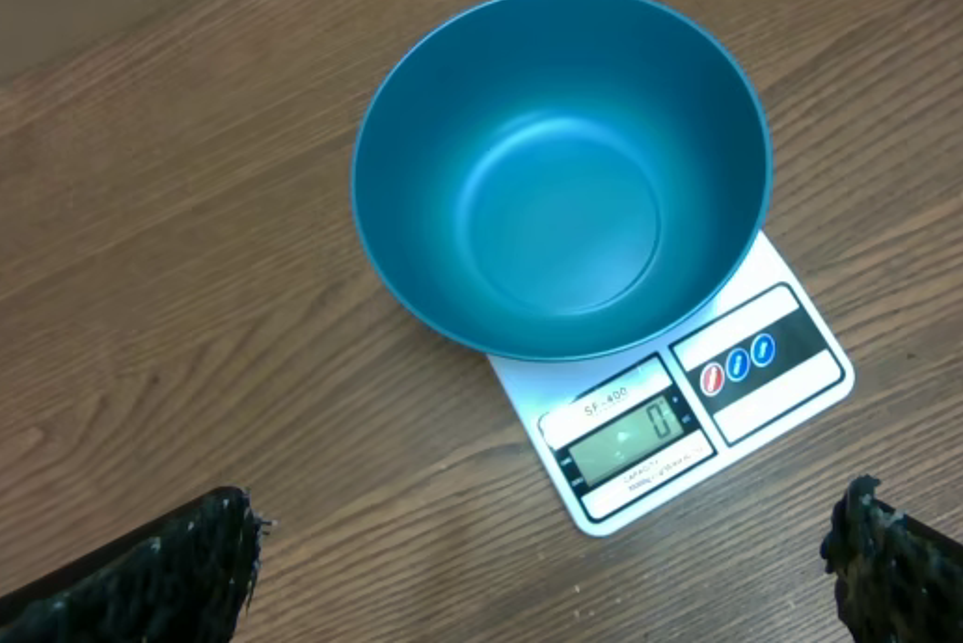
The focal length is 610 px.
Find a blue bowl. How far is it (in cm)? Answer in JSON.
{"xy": [563, 166], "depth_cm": 30.9}
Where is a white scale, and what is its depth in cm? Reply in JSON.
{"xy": [643, 418], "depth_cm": 28.8}
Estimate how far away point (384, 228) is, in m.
0.25
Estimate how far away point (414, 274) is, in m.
0.26
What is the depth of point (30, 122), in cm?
40.4
